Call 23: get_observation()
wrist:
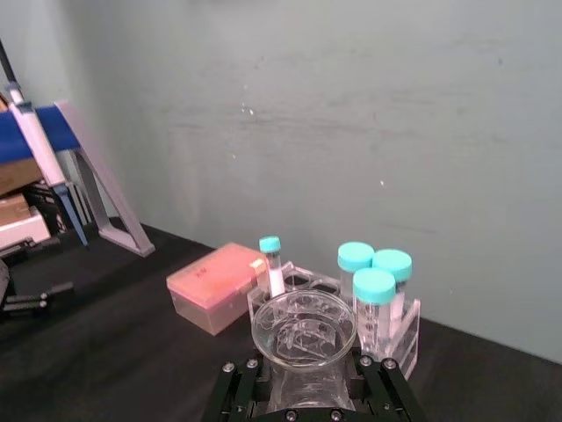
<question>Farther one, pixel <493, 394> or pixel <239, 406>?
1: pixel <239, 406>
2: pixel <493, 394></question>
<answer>2</answer>
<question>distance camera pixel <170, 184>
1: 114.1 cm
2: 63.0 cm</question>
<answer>1</answer>
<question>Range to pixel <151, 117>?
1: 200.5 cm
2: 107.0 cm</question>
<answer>2</answer>
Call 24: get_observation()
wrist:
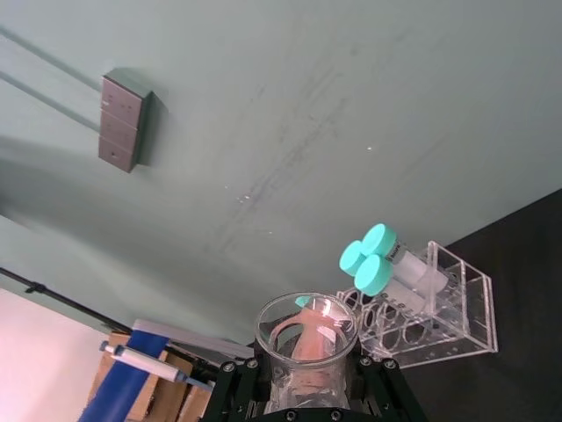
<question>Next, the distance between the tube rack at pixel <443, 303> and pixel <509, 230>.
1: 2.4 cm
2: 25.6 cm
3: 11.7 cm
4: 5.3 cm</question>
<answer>3</answer>
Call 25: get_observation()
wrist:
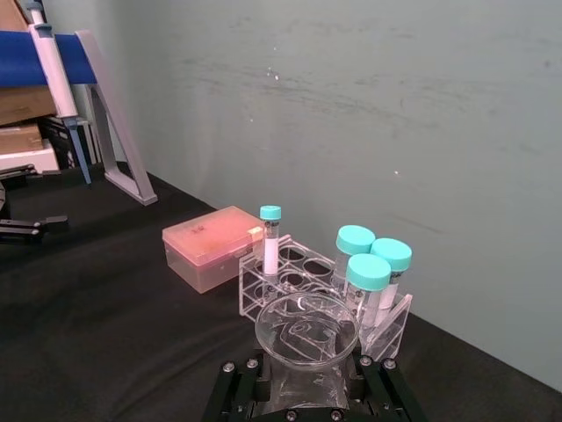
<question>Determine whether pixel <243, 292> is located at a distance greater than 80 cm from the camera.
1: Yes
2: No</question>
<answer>2</answer>
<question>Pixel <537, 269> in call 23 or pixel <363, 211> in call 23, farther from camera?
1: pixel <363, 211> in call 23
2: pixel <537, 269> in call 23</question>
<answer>1</answer>
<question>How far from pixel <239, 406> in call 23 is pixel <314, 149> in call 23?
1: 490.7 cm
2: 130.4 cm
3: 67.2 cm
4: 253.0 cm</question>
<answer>3</answer>
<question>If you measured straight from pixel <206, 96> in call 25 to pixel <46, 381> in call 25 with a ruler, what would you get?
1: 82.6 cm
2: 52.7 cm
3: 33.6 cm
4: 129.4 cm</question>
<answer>1</answer>
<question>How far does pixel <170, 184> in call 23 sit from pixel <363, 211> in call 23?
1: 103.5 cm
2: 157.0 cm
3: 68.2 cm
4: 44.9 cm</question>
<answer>3</answer>
